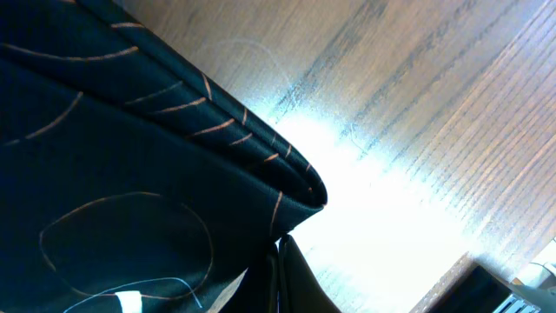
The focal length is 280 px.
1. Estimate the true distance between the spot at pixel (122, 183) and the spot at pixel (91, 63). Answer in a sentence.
They're about 3.3cm apart.
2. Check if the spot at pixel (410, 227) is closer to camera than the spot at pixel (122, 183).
nope
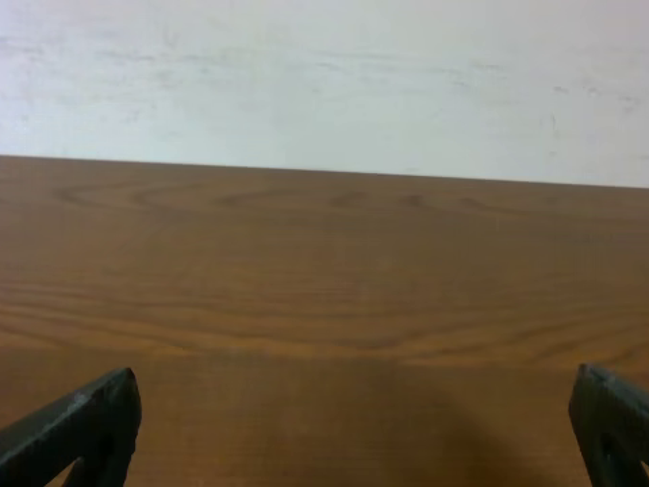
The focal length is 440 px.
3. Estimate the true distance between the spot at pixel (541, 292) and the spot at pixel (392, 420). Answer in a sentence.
They're about 20.3cm apart.
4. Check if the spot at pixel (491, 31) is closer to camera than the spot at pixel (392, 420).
nope
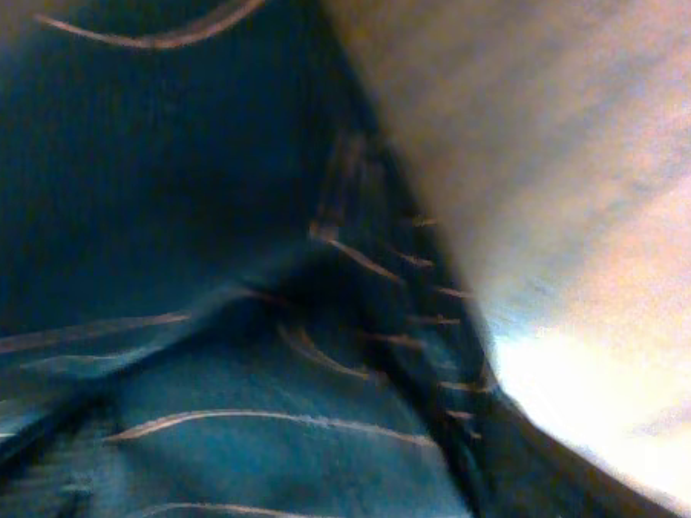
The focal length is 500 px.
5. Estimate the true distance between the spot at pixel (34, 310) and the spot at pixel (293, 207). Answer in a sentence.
They're about 5.0cm apart.
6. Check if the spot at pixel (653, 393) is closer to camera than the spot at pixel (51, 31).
nope
